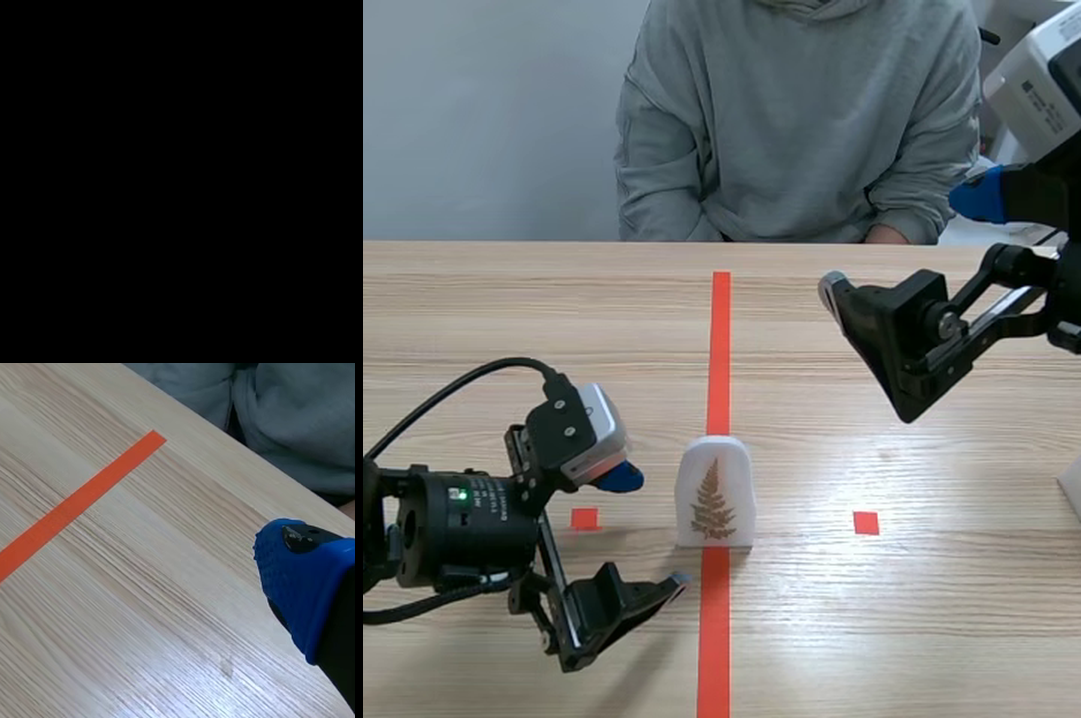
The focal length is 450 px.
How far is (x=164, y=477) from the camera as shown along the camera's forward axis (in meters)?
0.445

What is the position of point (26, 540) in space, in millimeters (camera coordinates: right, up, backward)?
(-124, 0, -360)

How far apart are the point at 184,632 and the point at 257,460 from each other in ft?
0.737

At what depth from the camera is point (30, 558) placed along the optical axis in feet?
1.155

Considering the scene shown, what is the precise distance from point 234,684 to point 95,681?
0.351 feet

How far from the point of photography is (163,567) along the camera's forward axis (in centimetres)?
38.9

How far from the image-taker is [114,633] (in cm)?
34.3

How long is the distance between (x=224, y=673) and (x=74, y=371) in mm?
354

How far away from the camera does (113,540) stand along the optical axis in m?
0.388

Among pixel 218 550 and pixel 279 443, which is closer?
pixel 218 550

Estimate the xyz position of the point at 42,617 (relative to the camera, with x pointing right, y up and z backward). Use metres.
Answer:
(-0.101, -0.058, -0.331)

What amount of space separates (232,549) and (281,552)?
31.7 centimetres

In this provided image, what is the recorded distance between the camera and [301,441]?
68.2 centimetres

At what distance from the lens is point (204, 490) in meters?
0.453

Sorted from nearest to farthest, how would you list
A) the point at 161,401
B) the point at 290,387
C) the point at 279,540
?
1. the point at 279,540
2. the point at 161,401
3. the point at 290,387

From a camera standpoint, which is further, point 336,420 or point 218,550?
point 336,420

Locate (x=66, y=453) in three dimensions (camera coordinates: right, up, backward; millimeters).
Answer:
(-107, 84, -422)

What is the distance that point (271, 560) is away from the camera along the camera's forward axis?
11.3 cm

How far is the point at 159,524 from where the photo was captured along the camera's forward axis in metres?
0.413

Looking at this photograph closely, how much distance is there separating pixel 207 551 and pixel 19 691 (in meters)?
0.199

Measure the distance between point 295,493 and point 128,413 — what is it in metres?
0.196

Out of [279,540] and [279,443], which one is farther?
[279,443]

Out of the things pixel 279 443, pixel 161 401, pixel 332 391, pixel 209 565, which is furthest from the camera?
pixel 279 443
